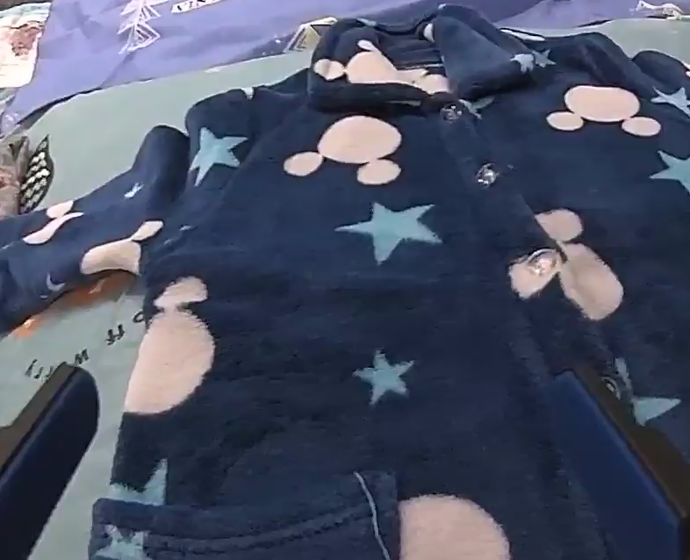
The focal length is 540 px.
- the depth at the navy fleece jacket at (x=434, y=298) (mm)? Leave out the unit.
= 254
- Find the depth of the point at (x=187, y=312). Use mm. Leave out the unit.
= 263
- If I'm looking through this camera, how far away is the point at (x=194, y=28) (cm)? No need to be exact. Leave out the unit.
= 77
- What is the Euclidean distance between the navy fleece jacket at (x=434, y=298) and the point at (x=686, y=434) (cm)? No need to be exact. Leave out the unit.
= 13
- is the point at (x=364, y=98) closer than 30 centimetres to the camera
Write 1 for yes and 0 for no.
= 0
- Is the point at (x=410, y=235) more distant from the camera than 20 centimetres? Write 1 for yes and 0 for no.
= 1
